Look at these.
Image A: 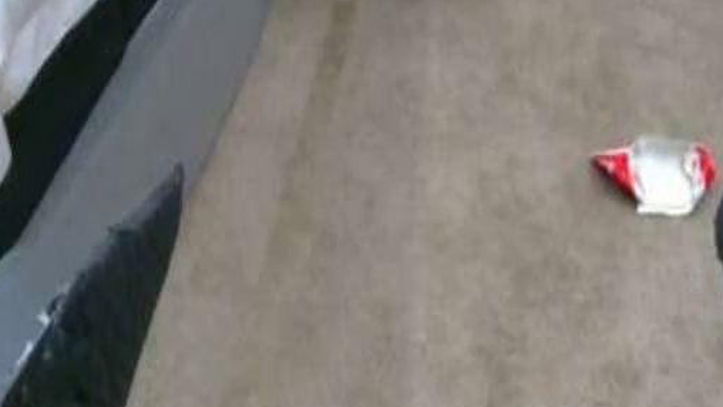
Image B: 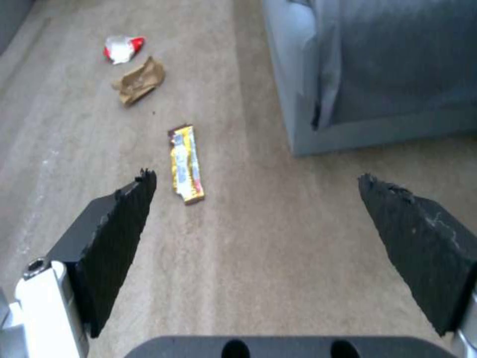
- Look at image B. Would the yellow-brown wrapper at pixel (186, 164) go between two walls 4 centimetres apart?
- Nope.
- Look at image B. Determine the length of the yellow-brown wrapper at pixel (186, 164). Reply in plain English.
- About 20.9 centimetres.
